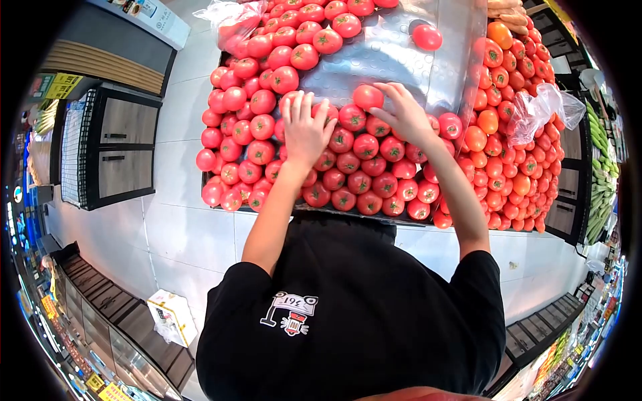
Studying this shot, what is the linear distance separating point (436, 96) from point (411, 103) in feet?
0.470

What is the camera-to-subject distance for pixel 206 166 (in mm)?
530

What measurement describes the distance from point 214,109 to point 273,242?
0.426 m

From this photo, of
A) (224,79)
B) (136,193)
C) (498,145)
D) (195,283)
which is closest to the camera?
(498,145)

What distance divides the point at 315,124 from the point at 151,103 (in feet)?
6.174

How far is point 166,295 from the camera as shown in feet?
5.256

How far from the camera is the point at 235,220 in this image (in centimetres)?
151.1

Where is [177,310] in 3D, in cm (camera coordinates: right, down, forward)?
(-144.8, 102.0, 151.3)

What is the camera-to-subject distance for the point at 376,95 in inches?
15.77

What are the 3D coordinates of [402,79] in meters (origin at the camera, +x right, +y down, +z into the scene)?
(0.200, -0.317, 0.396)

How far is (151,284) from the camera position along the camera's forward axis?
169.4 cm

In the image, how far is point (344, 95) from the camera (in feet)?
1.481

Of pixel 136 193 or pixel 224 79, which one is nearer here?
pixel 224 79

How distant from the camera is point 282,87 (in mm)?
410

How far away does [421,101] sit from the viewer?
0.431 metres

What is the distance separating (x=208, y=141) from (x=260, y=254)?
0.372 m

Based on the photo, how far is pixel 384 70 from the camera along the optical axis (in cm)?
39.2

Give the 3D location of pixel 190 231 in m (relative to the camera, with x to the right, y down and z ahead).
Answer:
(-1.195, 0.198, 1.607)

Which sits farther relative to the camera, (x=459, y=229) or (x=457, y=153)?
(x=457, y=153)

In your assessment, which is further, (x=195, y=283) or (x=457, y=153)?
(x=195, y=283)

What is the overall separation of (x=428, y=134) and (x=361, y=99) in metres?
0.168

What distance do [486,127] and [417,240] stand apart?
1.334 metres

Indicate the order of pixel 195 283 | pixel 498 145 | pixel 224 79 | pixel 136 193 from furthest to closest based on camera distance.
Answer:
1. pixel 195 283
2. pixel 136 193
3. pixel 224 79
4. pixel 498 145
